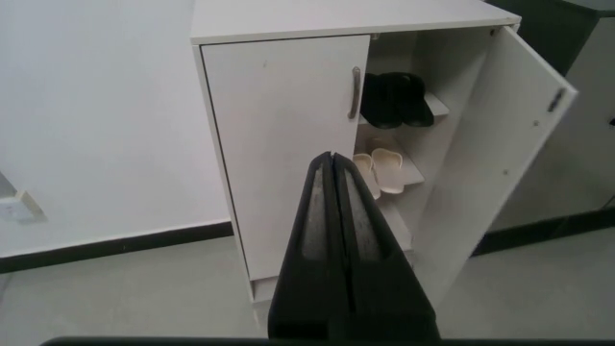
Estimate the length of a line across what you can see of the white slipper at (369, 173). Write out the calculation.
True size ~ 13.1 cm
Opposite edges: (359, 154), (380, 192)
Size in the image = sqrt((380 - 359)**2 + (192 - 154)**2) = 43 px
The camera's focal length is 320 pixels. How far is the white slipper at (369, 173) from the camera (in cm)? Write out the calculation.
Distance from the camera = focal length * true size / size in the image = 320 * 13.1 / 43 = 97.5 cm
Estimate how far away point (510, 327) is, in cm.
105.6
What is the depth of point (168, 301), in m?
1.08
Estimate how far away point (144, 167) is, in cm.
97.6
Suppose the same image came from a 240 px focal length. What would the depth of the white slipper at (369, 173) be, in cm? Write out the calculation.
Distance from the camera = focal length * true size / size in the image = 240 * 13.1 / 43 = 73.1 cm
